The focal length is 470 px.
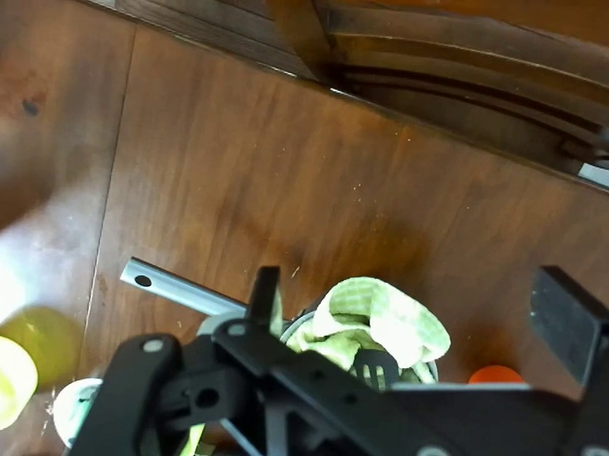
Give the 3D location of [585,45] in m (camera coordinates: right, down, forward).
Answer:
(0.201, -0.131, 0.327)

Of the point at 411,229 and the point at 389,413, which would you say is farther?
the point at 411,229

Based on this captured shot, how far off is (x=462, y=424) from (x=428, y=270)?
397 mm

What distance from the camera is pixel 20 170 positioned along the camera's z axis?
1.703 ft

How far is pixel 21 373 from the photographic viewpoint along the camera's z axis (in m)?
0.59

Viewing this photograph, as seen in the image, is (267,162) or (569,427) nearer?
(569,427)

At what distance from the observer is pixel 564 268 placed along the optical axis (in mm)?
445

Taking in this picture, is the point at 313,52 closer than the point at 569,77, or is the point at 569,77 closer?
the point at 569,77

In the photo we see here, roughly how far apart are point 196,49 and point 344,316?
283mm

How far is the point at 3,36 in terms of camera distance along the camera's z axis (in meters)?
0.47

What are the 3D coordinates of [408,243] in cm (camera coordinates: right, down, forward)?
(10.5, 1.6, 46.5)

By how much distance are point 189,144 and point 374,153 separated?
0.19 m

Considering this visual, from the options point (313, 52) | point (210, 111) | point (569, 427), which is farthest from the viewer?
point (210, 111)

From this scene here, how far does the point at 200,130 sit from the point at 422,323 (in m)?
0.28

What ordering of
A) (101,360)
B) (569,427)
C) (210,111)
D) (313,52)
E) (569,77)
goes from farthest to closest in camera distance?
1. (101,360)
2. (210,111)
3. (313,52)
4. (569,77)
5. (569,427)

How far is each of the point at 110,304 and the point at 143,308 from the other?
0.04m

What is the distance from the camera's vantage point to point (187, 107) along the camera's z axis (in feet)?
1.52

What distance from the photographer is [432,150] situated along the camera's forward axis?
43.3 centimetres

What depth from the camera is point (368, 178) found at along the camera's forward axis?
45.2 centimetres

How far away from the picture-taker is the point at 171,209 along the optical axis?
0.50 metres

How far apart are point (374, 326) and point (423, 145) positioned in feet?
0.57

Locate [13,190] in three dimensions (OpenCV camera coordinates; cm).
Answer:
(-32.2, -4.2, 52.8)

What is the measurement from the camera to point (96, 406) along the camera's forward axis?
9.0cm
